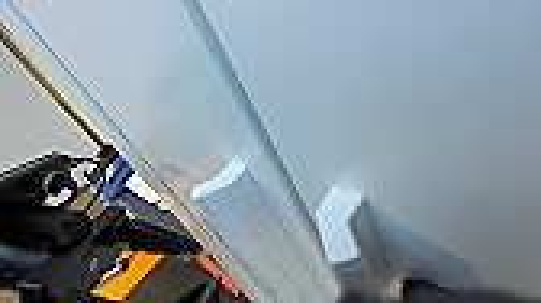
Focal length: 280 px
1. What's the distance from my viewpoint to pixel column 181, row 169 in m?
0.282 m
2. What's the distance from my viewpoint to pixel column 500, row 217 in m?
0.078 m
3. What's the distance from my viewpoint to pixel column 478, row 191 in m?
0.077 m
